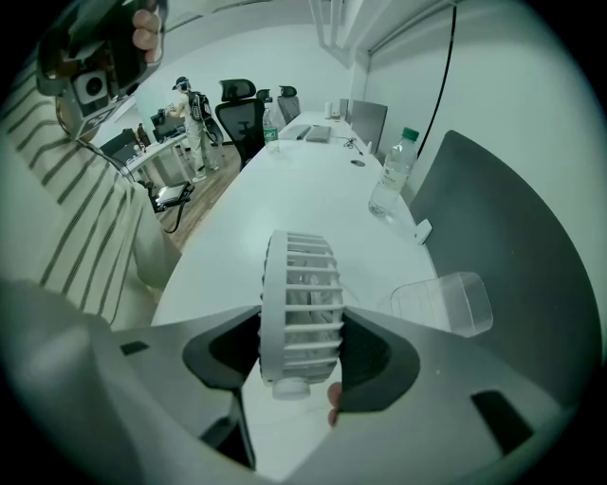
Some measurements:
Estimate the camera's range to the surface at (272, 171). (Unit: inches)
~20.0 inches
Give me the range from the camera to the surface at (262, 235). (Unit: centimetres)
~32.1 centimetres
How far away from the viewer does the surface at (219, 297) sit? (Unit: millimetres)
~232 millimetres
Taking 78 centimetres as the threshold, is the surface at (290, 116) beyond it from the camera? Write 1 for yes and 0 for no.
1
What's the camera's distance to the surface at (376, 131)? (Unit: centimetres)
~55.0 centimetres
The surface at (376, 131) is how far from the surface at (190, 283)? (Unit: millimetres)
~905 millimetres
